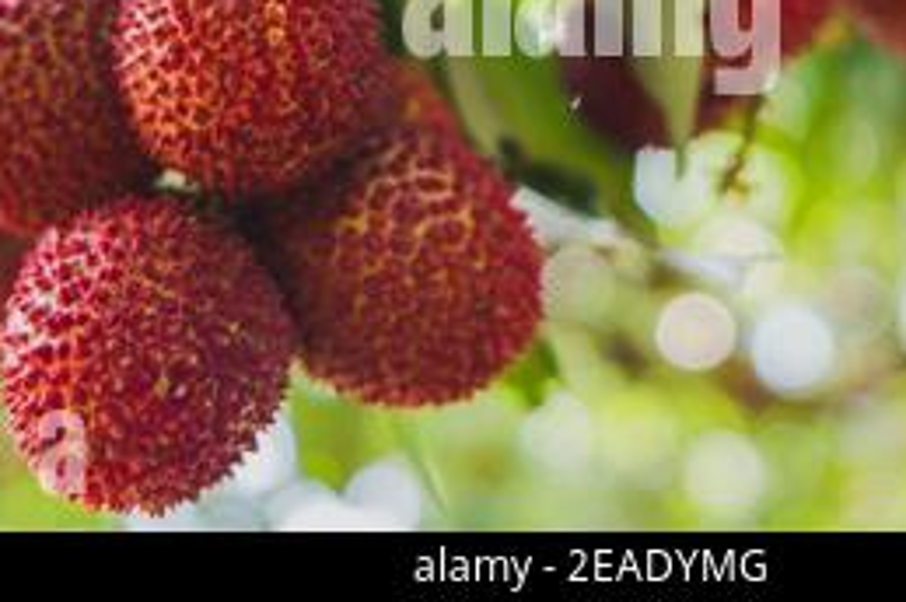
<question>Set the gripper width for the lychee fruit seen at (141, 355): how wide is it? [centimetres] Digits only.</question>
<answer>3.3</answer>
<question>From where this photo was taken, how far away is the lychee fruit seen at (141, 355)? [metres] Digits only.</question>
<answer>0.351</answer>
